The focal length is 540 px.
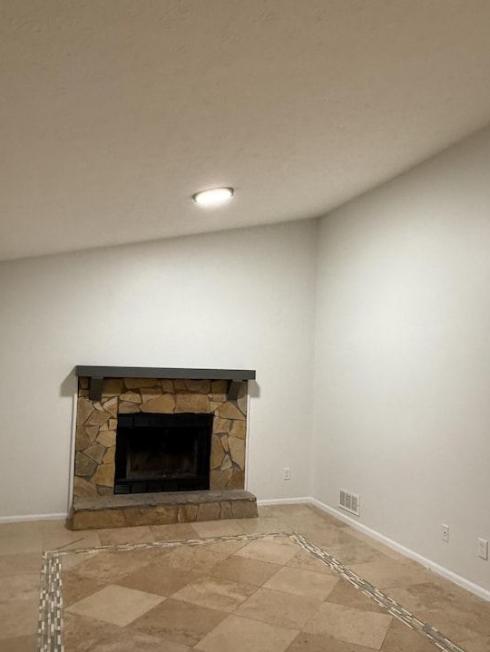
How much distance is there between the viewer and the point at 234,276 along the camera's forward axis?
5.01m

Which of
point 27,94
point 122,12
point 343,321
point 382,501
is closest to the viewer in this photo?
point 122,12

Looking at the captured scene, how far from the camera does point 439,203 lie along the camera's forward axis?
3566 millimetres

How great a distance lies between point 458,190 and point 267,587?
267cm

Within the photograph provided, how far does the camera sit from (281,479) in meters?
5.00

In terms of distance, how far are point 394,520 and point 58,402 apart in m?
2.78

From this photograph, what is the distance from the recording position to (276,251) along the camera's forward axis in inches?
203

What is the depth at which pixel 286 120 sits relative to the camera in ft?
8.46

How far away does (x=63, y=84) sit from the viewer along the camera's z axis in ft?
5.90

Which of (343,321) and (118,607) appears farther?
(343,321)

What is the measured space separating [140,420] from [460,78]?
3.51 metres

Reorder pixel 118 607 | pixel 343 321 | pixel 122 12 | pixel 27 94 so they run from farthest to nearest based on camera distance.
1. pixel 343 321
2. pixel 118 607
3. pixel 27 94
4. pixel 122 12

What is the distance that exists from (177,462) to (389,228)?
2.73m

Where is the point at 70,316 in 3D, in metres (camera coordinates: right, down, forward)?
(-1.45, -0.07, 4.53)

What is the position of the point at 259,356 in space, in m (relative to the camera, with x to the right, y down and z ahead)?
(0.14, 0.29, 5.04)

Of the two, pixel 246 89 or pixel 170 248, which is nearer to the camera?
pixel 246 89

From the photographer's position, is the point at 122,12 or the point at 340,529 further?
the point at 340,529

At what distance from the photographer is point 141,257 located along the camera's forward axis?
15.6ft

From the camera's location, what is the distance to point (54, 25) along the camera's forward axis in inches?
59.2

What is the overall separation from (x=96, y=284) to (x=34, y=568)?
2278 millimetres

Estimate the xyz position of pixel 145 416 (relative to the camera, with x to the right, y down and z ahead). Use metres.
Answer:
(-0.87, 0.80, 4.71)

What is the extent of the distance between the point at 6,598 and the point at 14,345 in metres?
2.08

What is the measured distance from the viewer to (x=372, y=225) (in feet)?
14.2
